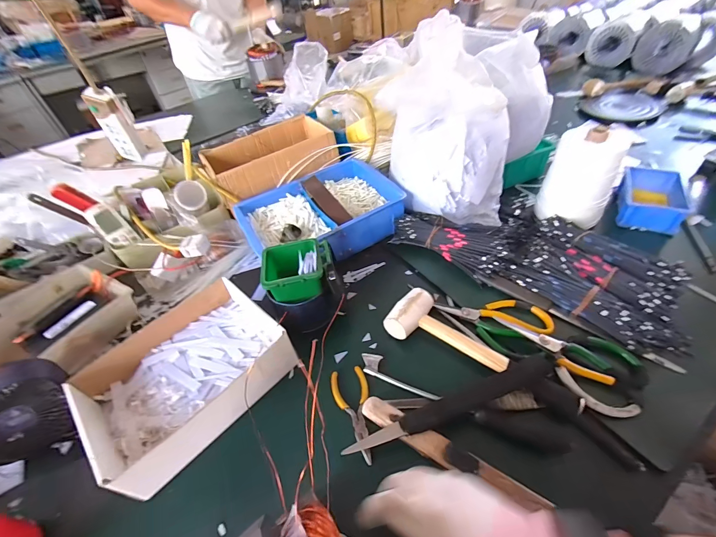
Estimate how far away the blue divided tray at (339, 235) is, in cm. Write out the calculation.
Edge pixels: (251, 247), (402, 188)
Actual size across the line of sight ≈ 32.5 cm
Size in pixels = √((402 - 251)² + (247 - 188)²) = 162 px
Focal length ≈ 330 px
Distance = focal length · actual size / size in pixels = 330 · 32.5 / 162 = 66.2 cm
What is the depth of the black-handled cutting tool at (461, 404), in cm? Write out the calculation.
Edge pixels: (341, 455), (552, 358)
Actual size across the line of sight ≈ 28.3 cm
Size in pixels = √((552 - 341)² + (455 - 358)²) = 232 px
Distance = focal length · actual size / size in pixels = 330 · 28.3 / 232 = 40.3 cm
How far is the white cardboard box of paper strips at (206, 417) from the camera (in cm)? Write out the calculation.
Edge pixels: (96, 484), (275, 321)
Actual size across the line of sight ≈ 33.7 cm
Size in pixels = √((275 - 96)² + (484 - 321)²) = 242 px
Distance = focal length · actual size / size in pixels = 330 · 33.7 / 242 = 46.0 cm
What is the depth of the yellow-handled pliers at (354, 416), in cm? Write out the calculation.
Edge pixels: (333, 371), (370, 465)
Actual size across the line of sight ≈ 13.0 cm
Size in pixels = √((370 - 333)² + (465 - 371)²) = 101 px
Distance = focal length · actual size / size in pixels = 330 · 13.0 / 101 = 42.5 cm
